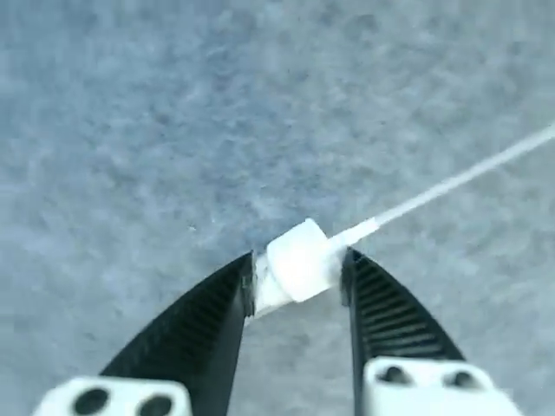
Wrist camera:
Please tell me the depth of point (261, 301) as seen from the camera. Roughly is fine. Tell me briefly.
About 127 millimetres.
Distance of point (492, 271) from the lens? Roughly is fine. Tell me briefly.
Estimated at 135 millimetres.
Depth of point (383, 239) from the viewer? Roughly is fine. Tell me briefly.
Estimated at 133 millimetres.
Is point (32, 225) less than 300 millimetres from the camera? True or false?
True
